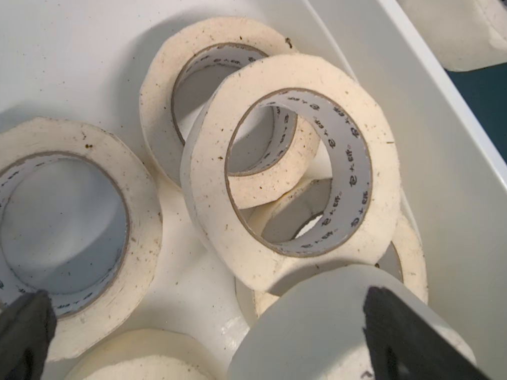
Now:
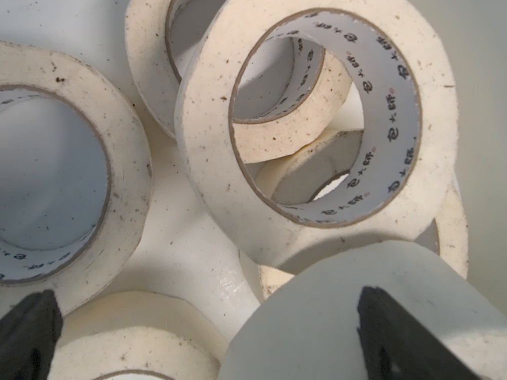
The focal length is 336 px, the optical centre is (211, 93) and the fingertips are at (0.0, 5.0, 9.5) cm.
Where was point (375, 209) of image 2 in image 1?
[341, 241]
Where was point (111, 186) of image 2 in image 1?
[129, 232]
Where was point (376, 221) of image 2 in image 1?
[342, 251]
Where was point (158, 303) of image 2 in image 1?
[167, 337]
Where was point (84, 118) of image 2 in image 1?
[108, 176]
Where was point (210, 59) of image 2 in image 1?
[209, 128]
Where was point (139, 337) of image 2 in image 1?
[153, 365]
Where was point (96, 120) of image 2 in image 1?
[117, 177]
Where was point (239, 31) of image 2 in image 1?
[230, 107]
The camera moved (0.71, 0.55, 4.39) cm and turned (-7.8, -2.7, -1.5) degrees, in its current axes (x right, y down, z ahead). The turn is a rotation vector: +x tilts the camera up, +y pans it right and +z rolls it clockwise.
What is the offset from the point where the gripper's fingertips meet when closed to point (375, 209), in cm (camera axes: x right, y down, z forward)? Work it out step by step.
In image 1: (341, 241)
Lens distortion: small
Corrected for the turn = (341, 241) rotated by (7.8, 2.7, 1.5) degrees = (349, 195)
Parallax in x = 349 - 375 = -26 px
Pixels from centre = 349 - 211 = 138 px
Depth = (focal length * move right - pixels from centre * move ahead) / parallax = (336 * 0.71 - 138 * 4.39) / (-26) = (238.56 - 605.82) / (-26) = -367.26 / (-26) = 14.1 cm
Right of the camera ~ 6.9 cm
Down from the camera ~ 4.5 cm
Offset = (right, down, depth) - fingertips = (6.9, 4.5, 14.1) - (0.0, 5.0, 9.5) = (6.9, -0.5, 4.6) cm
Is that point where the fingertips would close? no
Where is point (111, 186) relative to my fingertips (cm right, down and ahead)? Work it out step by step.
In image 1: (129, 232)
Lens distortion: small
Corrected for the turn = (129, 232) rotated by (7.8, 2.7, 1.5) degrees = (146, 178)
Parallax in x = 146 - 111 = 35 px
Pixels from centre = 146 - 211 = -65 px
Depth = (focal length * move right - pixels from centre * move ahead) / parallax = (336 * 0.71 - (-65) * 4.39) / 35 = (238.56 - (-285.35)) / 35 = 523.91 / 35 = 15.0 cm
Right of the camera ~ -4.5 cm
Down from the camera ~ 3.9 cm
Offset = (right, down, depth) - fingertips = (-4.5, 3.9, 15.0) - (0.0, 5.0, 9.5) = (-4.5, -1.1, 5.5) cm
Is that point where the fingertips would close? no
